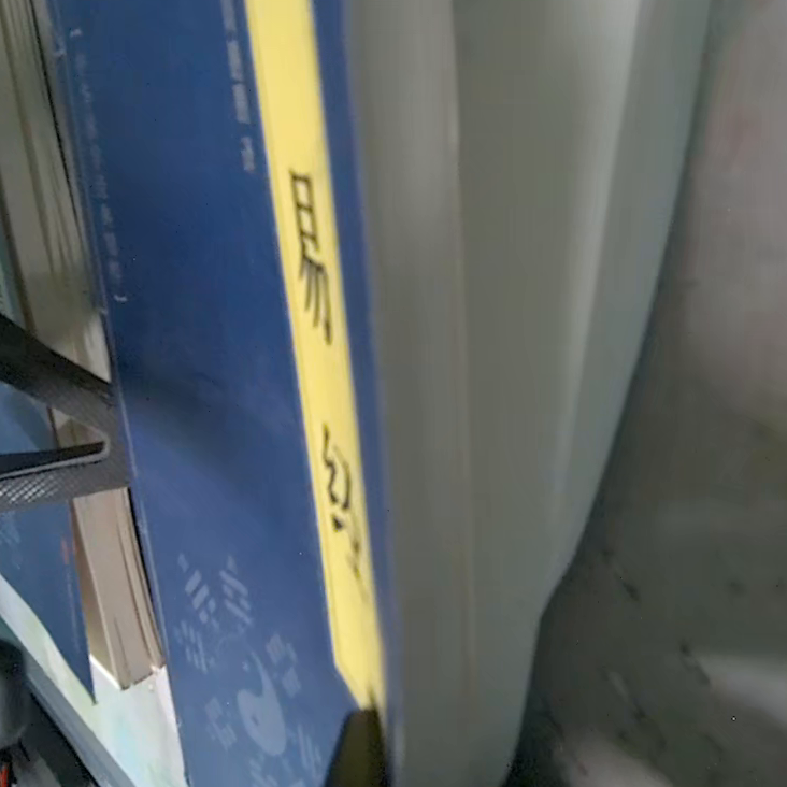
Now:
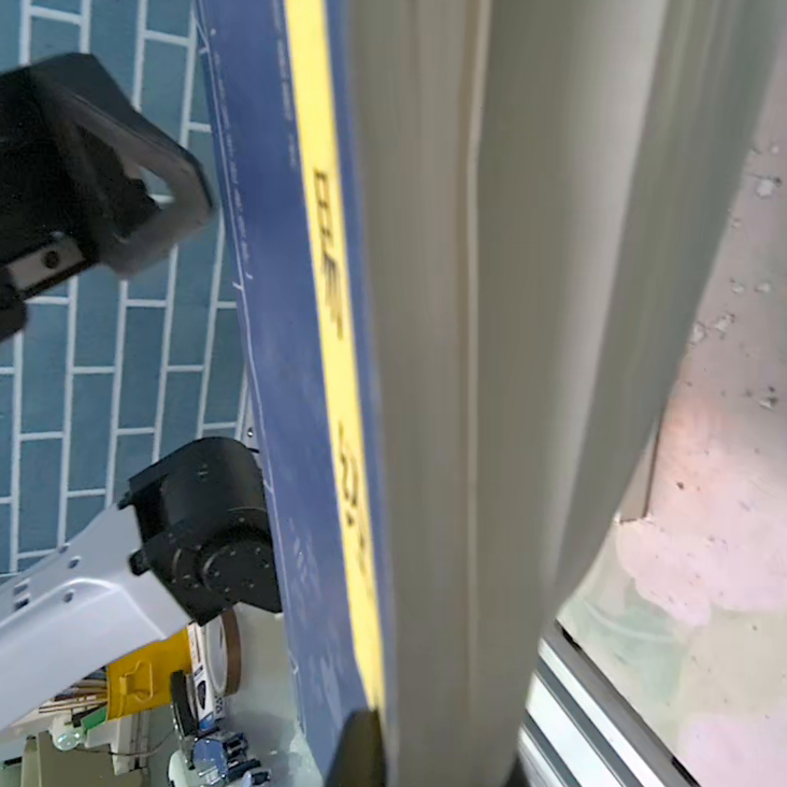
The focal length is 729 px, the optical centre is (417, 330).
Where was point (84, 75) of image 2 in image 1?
moved
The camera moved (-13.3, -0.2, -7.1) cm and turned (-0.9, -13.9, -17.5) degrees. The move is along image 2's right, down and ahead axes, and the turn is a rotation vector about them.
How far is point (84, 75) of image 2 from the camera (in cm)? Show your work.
Match in image 1: it moved, so can't triangulate
Estimated depth ~ 19.5 cm
